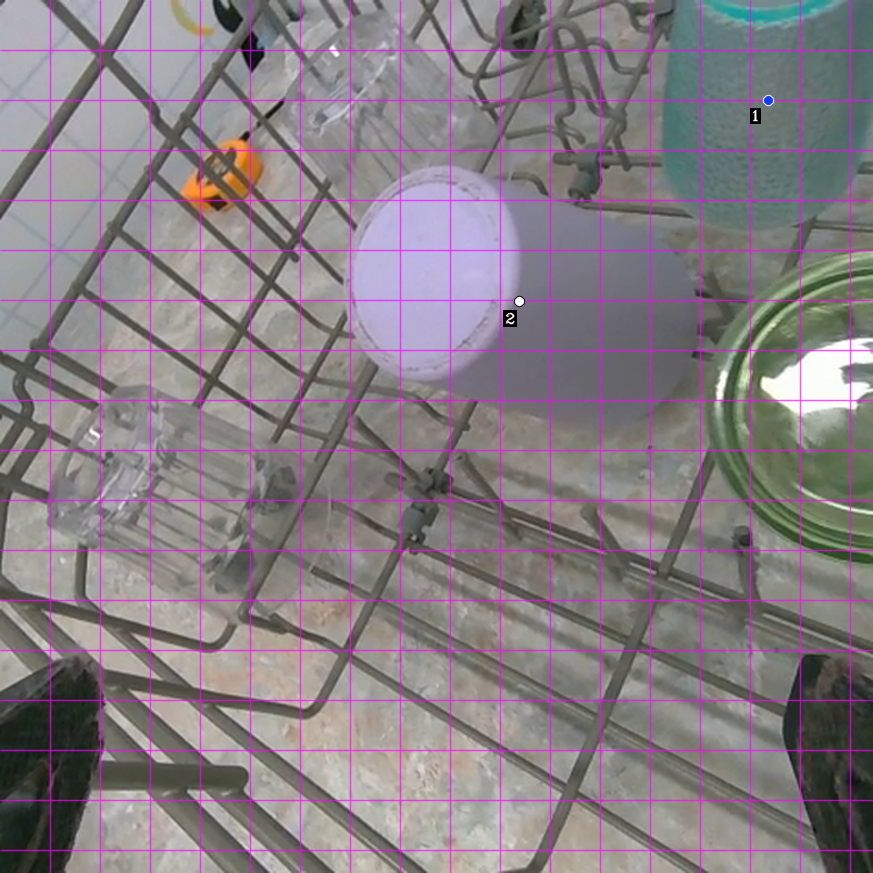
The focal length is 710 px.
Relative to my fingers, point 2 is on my right.
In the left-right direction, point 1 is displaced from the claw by 106 mm to the right.
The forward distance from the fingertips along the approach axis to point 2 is 113 mm.
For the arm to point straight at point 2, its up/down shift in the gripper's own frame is 23 mm up.
